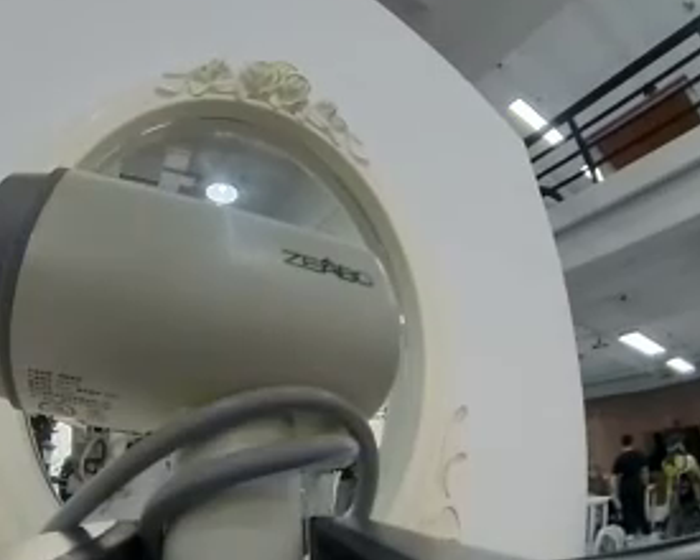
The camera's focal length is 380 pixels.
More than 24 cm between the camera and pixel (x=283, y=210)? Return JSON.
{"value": true}
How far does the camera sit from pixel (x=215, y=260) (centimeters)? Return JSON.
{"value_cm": 9.4}
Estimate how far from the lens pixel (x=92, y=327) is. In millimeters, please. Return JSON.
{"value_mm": 77}
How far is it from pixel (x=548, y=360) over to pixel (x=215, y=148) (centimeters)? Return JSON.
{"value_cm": 75.8}
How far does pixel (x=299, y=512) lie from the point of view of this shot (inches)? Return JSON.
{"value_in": 3.5}
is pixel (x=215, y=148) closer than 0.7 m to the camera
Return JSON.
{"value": true}
